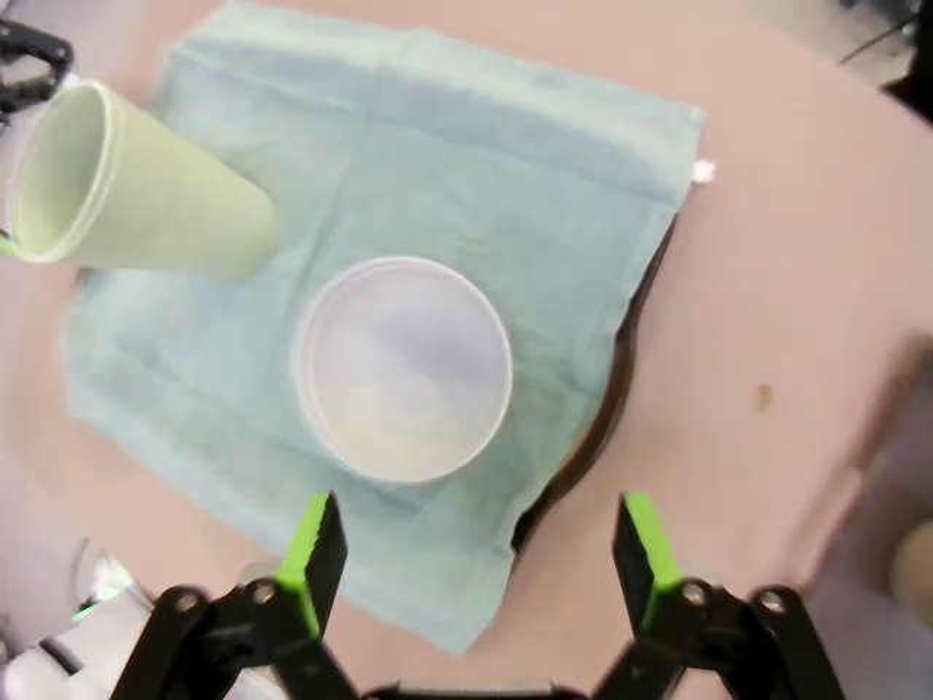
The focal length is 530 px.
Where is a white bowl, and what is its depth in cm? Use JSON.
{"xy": [403, 358], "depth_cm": 30.6}
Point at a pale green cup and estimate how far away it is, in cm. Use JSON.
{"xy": [111, 190], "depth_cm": 17.5}
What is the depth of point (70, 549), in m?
0.558
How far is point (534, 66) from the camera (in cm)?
29.9
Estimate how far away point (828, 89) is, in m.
0.261
